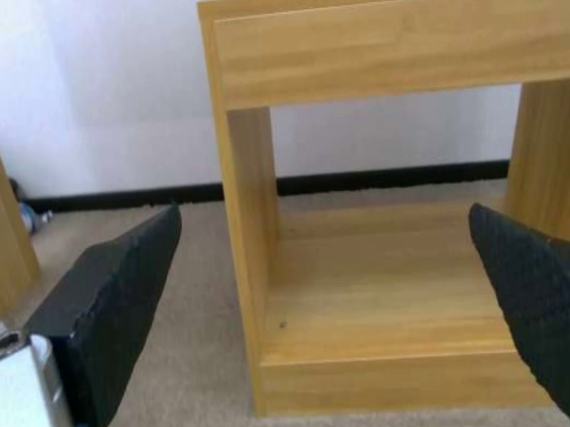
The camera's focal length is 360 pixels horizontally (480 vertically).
Question: Which is the closer of the two, the spot at (183, 55) or the spot at (241, 187)?
Answer: The spot at (241, 187).

Question: I'm trying to tell which is farther from the camera, the spot at (361, 386) or the spot at (377, 23).
Answer: The spot at (361, 386).

Question: Give the depth of the spot at (332, 197) relative to the camera.
Answer: 113.9 cm.

Question: What is the direct line distance between the spot at (183, 55) and the spot at (332, 197)?
Answer: 55.0 cm.

